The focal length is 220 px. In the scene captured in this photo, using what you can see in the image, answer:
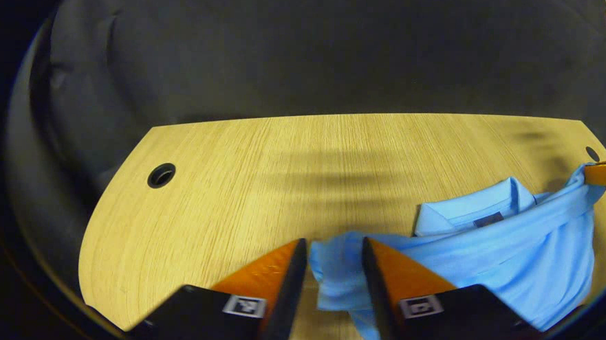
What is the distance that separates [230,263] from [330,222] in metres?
0.114

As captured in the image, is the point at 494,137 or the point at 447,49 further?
the point at 494,137

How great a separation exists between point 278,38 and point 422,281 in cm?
30.4

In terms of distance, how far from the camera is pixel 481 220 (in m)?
0.173

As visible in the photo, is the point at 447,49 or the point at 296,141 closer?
the point at 447,49

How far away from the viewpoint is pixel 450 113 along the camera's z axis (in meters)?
0.320

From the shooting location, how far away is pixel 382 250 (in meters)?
0.122

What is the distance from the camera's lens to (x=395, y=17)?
176 mm

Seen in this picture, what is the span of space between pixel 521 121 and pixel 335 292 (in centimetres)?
49.0

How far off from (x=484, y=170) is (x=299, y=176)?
250 mm

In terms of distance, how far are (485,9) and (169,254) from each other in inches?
19.77

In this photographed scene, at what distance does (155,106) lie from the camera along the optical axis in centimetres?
37.4

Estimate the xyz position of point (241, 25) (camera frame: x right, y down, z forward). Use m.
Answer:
(-0.089, -0.206, 0.217)

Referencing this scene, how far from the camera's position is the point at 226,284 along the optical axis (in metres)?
0.087

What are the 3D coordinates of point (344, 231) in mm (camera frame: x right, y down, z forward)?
(39, 70, 208)

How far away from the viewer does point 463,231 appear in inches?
6.61

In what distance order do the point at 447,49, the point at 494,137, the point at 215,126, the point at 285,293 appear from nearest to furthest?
1. the point at 285,293
2. the point at 447,49
3. the point at 494,137
4. the point at 215,126

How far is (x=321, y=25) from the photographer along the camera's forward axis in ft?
0.678

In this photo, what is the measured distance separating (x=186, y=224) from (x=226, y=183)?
0.270 ft

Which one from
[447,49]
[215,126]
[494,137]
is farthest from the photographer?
[215,126]

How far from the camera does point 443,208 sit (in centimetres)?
19.2

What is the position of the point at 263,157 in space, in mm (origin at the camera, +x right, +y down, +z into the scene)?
(-56, -19, 304)

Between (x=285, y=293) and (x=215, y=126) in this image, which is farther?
(x=215, y=126)
